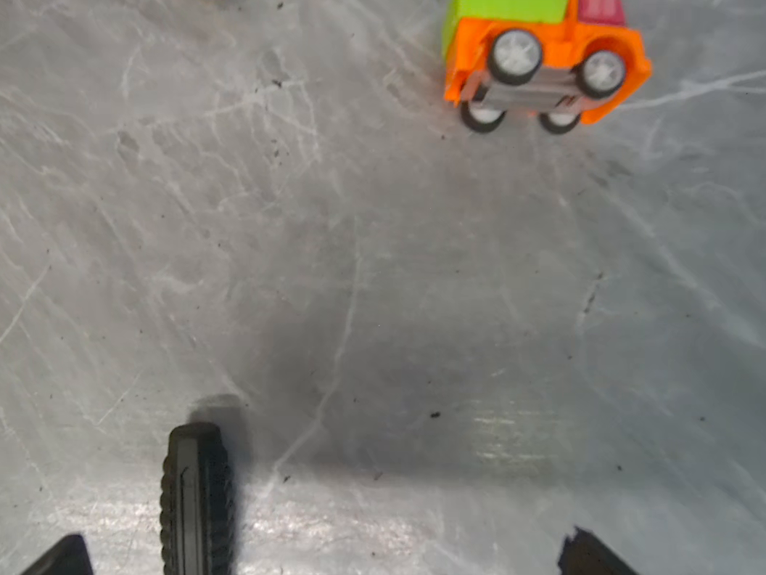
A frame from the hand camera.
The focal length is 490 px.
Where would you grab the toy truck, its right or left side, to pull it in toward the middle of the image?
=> left
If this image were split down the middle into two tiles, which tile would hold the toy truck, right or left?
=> right
